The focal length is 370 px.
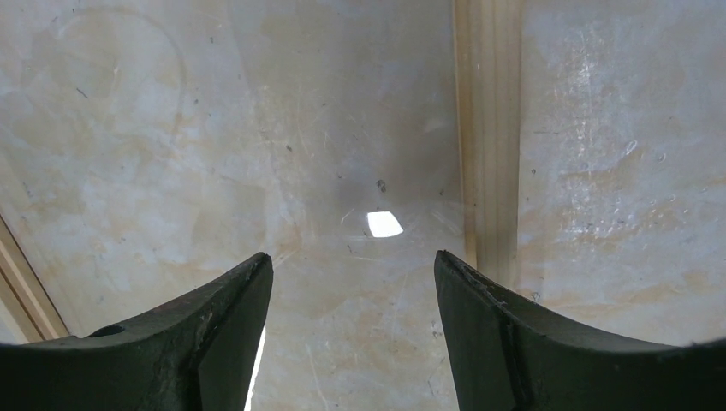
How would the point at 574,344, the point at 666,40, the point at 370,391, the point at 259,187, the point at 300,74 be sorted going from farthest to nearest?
the point at 370,391 → the point at 259,187 → the point at 300,74 → the point at 666,40 → the point at 574,344

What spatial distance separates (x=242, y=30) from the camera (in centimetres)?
14.9

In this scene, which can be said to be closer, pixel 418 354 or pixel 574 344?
pixel 574 344

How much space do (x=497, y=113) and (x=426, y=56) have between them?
34 mm

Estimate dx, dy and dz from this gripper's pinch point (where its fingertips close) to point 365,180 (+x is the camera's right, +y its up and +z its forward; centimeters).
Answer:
(0.5, 3.3, 1.3)

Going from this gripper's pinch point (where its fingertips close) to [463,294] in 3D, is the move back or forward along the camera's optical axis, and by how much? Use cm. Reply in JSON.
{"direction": "back", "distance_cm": 3.7}

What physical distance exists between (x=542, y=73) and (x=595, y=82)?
0.02 meters

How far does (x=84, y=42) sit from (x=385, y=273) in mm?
179

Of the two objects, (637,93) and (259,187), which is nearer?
(637,93)

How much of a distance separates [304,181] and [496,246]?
90 mm

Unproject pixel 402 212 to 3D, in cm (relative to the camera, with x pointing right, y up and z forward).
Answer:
(1.7, -0.2, 16.3)

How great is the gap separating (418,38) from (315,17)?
40 millimetres

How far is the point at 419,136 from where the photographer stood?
5.81 inches

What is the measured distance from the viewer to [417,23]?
0.13 meters

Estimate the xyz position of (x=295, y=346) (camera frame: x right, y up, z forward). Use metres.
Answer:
(-0.040, -0.082, 0.218)

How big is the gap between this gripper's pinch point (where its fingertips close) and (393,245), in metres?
0.03

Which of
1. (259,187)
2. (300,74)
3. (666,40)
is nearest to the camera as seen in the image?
(666,40)

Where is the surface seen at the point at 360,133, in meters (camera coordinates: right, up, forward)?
(-0.001, 0.031, 0.153)

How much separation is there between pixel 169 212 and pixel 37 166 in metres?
0.09

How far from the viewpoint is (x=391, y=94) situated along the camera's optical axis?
0.471 feet

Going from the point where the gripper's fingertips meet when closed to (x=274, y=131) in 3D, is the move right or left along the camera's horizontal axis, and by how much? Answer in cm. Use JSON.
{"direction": "left", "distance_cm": 3.5}

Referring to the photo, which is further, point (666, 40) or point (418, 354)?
point (418, 354)

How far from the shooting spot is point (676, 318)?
15.0 cm

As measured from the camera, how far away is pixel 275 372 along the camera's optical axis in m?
0.23

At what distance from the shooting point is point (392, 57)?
0.14 meters

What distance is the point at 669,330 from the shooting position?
0.502 feet

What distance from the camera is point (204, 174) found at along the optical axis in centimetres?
18.4
